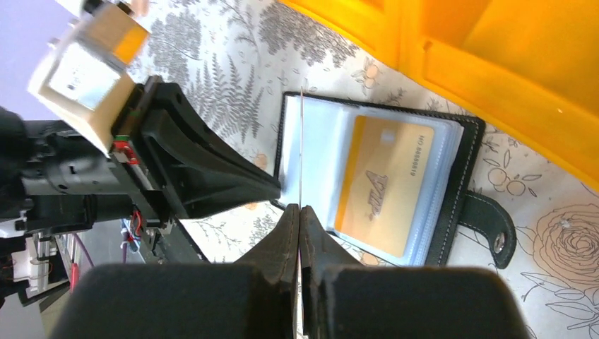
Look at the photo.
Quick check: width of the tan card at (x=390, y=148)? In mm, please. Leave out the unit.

53

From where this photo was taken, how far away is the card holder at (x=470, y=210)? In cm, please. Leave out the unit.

18

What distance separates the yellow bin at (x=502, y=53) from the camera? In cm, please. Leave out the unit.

16

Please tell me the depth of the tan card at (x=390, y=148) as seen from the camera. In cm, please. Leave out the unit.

20

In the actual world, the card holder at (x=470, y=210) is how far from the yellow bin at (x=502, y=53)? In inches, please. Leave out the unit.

3

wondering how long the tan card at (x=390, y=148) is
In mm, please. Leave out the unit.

86

